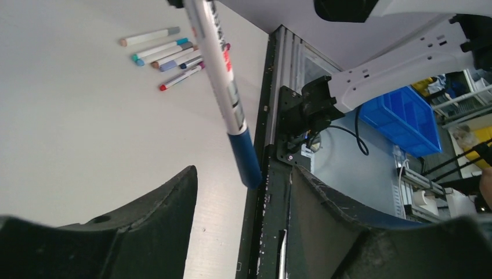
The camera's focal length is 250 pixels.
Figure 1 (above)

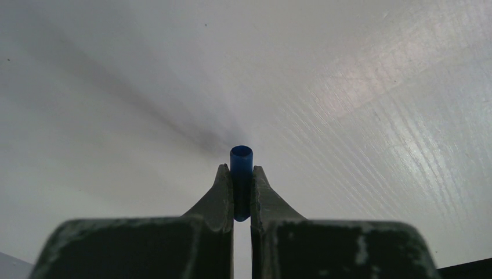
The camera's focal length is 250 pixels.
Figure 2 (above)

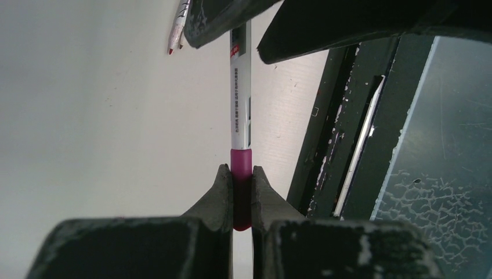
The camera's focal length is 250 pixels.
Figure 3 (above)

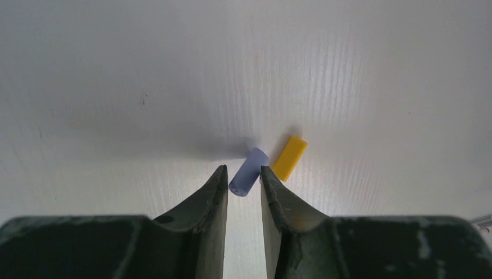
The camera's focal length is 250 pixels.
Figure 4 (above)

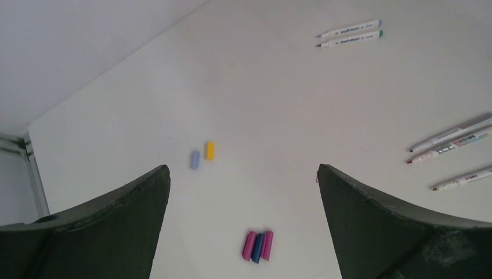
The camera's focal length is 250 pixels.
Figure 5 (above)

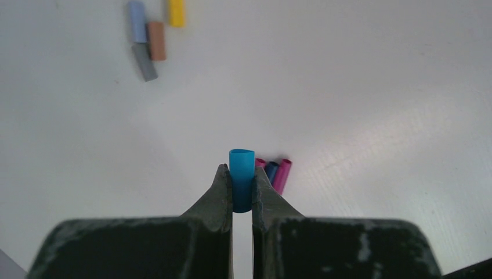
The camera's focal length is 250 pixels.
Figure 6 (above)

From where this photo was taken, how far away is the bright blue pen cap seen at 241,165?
0.120 m

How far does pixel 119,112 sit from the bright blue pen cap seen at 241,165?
0.168 m

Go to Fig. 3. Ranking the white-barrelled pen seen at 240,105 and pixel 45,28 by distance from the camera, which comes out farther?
pixel 45,28

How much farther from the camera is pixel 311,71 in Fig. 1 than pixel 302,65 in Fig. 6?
0.494 m

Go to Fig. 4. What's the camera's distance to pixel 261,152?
0.159 m

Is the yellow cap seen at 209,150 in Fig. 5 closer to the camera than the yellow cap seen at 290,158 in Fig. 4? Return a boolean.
false

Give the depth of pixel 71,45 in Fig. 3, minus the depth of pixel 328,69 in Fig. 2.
0.158 m

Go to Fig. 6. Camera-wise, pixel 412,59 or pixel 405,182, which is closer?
pixel 412,59

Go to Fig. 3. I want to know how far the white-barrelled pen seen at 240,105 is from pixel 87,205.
0.303 m

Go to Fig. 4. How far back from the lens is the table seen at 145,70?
0.117 m

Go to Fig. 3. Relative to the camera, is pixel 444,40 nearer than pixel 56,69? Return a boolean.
false

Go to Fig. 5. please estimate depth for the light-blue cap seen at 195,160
0.436 m

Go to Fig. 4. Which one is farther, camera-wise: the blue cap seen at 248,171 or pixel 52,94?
the blue cap seen at 248,171

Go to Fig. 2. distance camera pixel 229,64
0.121 m

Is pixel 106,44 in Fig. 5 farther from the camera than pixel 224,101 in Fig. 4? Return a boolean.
true

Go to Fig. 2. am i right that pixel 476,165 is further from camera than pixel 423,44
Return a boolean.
true

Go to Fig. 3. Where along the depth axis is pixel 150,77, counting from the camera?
0.302 m

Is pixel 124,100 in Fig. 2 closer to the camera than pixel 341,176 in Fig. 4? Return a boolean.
true

